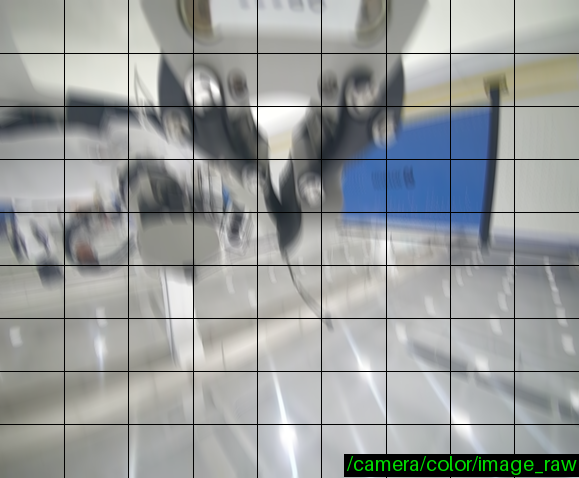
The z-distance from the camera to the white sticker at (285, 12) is 0.044 m.
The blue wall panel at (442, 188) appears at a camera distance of 1.702 m.
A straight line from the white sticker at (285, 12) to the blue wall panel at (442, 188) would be 2.121 m long.
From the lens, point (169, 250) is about 0.157 m away.
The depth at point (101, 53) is 0.326 m.
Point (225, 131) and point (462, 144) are 2.154 m apart.
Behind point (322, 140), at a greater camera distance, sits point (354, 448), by 2.682 m.
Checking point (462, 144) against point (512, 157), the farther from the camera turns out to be point (462, 144).
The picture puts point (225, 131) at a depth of 0.070 m.
